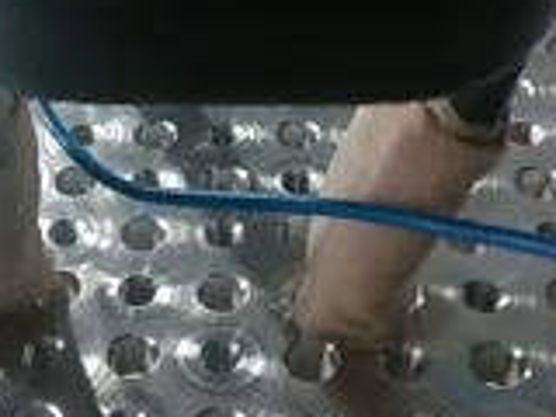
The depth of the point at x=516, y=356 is 172 mm.
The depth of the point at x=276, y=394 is 164 mm.
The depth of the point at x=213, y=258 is 185 mm.
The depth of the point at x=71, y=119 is 213 mm.
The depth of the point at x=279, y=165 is 204 mm.
